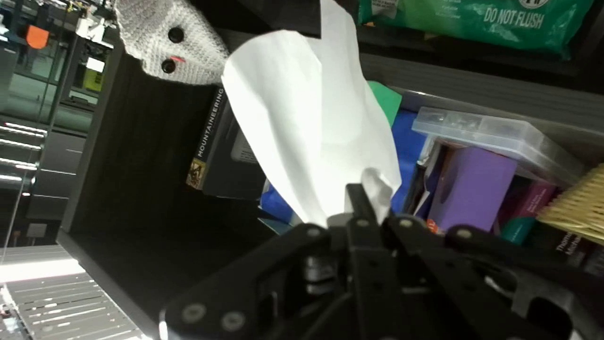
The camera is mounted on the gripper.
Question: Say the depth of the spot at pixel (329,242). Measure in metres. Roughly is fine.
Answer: That's 0.12 m.

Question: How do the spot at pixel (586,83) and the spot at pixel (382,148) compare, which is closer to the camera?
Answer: Should be the spot at pixel (382,148).

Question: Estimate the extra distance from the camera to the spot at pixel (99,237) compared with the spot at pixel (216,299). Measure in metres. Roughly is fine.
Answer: Estimated 0.49 m.

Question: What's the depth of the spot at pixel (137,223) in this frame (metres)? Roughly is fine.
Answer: Estimated at 0.65 m.

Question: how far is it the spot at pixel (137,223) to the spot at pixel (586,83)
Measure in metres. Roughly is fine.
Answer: 0.75 m or so.

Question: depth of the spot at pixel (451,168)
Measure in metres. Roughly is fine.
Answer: It's roughly 0.33 m from the lens.

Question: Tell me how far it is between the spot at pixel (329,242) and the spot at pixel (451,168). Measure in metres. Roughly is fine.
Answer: approx 0.25 m

